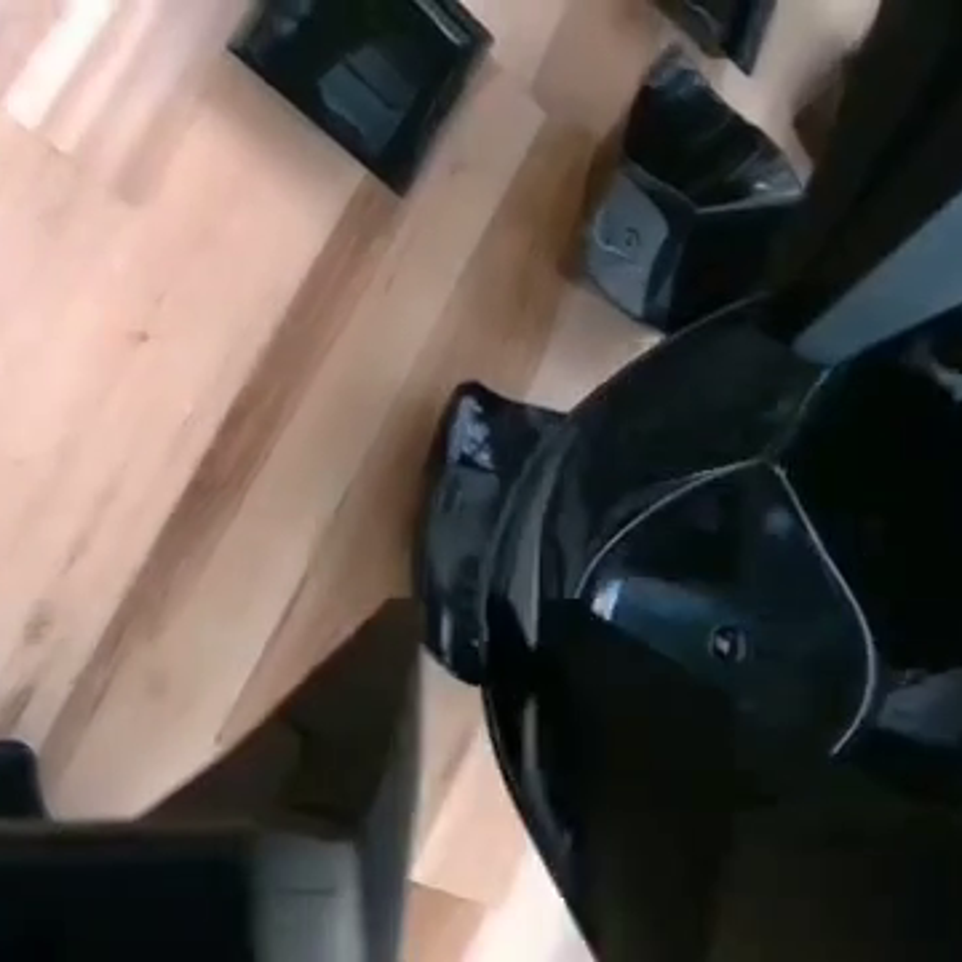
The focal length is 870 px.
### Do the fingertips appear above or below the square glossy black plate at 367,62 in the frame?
Below.

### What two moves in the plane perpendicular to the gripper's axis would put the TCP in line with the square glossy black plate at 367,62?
Left 2.3 cm and up 8.1 cm.

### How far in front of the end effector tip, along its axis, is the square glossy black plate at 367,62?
18.3 cm.

